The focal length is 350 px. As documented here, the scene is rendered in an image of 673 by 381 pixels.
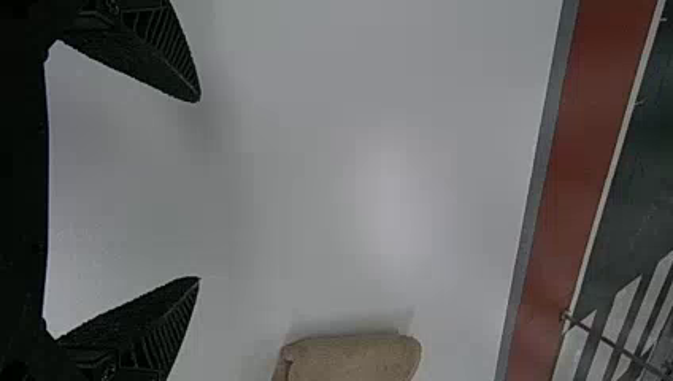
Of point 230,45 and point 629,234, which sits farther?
point 629,234

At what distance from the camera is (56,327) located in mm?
224

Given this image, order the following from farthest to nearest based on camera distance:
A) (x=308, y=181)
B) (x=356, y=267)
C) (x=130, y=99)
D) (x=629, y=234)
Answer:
(x=629, y=234)
(x=356, y=267)
(x=308, y=181)
(x=130, y=99)

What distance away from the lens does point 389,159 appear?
12.47 inches

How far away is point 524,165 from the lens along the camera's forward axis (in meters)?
0.433

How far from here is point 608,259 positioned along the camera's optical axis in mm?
2985

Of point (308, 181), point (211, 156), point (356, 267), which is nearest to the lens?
point (211, 156)

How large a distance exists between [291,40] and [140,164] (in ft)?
0.421

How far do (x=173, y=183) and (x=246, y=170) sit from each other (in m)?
0.050

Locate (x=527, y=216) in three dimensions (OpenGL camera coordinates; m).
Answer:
(1.151, -0.167, -2.060)

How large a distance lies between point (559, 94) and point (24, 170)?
7.272 feet

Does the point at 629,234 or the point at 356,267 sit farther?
the point at 629,234

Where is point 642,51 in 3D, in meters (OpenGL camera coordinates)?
(1.922, 0.866, -2.145)

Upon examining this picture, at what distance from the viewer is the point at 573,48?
5.805 feet

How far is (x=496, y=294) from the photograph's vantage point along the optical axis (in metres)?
0.508

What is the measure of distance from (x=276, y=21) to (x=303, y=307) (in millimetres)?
243

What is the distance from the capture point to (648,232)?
331.3cm

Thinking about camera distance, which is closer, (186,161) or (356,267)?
(186,161)

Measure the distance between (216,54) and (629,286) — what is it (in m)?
4.682

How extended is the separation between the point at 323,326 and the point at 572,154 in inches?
91.28

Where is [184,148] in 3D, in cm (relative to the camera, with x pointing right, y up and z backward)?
(-10.0, 2.7, -22.6)

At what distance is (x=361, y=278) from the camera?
35.1 centimetres

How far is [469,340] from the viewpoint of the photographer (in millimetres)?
516
